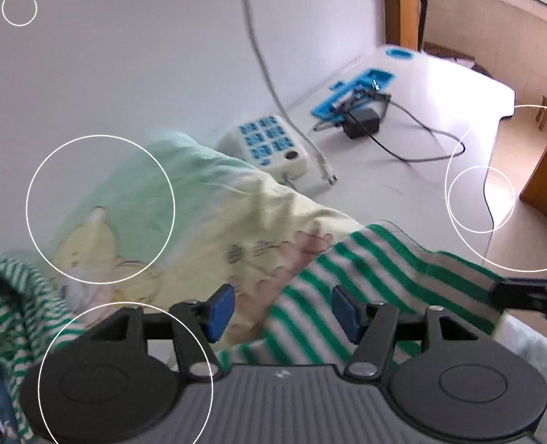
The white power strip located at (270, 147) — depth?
approx. 0.434 m
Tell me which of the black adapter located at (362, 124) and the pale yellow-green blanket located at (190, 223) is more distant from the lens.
the black adapter
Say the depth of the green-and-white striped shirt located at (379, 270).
approx. 0.195 m
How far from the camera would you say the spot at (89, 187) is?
approx. 0.350 m
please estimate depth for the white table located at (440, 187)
approx. 0.364 m
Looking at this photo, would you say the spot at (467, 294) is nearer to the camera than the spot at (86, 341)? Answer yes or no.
no
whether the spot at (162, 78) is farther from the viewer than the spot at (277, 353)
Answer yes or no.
yes
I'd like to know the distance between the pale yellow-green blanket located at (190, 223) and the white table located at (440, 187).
approx. 0.363 m
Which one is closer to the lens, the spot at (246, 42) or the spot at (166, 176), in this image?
the spot at (166, 176)
